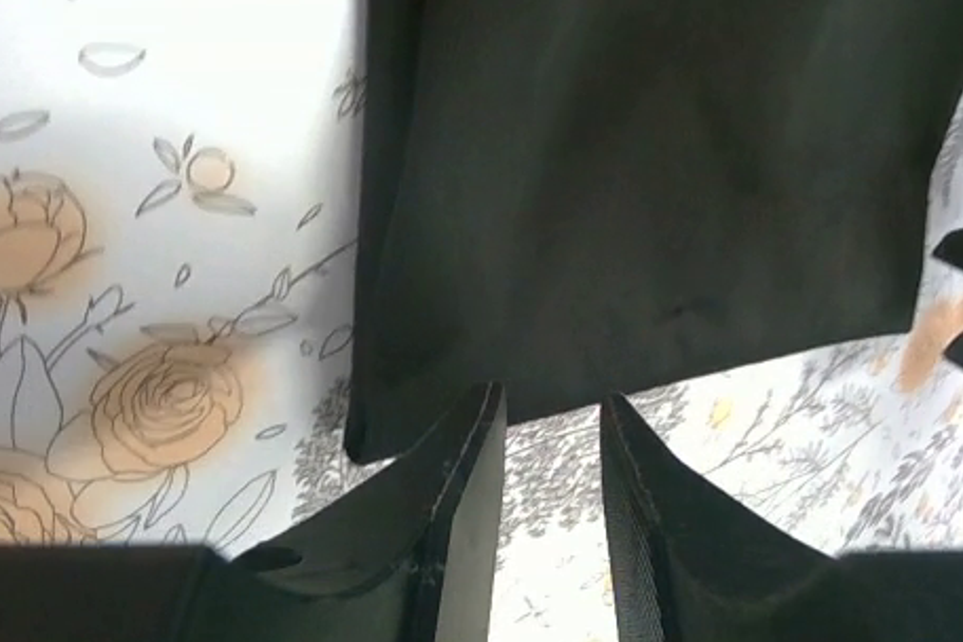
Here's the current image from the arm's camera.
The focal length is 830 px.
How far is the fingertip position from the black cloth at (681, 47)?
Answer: 89 mm
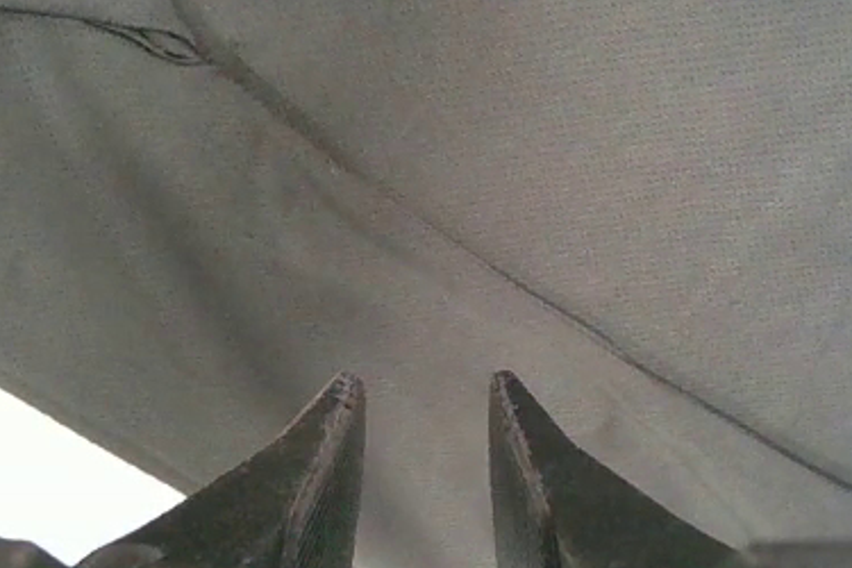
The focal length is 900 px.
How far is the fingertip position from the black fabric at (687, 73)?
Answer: 87 mm
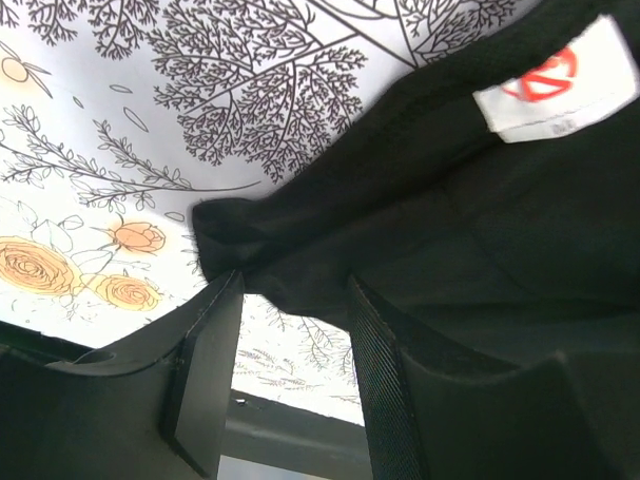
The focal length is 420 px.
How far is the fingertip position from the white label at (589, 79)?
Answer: 104 mm
